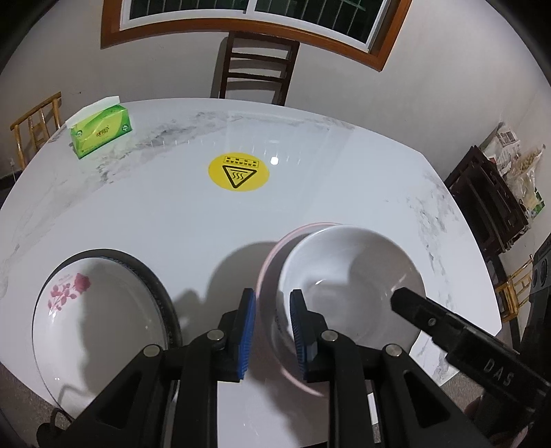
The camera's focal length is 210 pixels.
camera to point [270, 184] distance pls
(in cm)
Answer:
roughly 32.0 cm
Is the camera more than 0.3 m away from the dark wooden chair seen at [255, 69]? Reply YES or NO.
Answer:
YES
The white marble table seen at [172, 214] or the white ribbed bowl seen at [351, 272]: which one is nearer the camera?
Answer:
the white ribbed bowl
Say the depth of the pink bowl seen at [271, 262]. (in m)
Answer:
roughly 0.152 m
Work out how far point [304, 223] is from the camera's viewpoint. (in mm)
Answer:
roughly 291 mm
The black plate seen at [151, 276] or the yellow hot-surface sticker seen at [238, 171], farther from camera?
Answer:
the yellow hot-surface sticker
